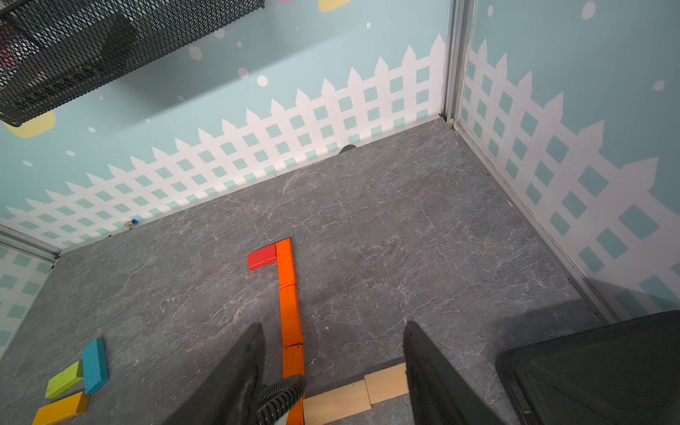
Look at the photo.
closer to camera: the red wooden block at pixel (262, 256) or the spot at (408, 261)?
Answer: spot at (408, 261)
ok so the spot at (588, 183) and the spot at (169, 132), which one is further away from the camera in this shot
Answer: spot at (169, 132)
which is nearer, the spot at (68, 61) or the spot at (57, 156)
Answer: spot at (68, 61)
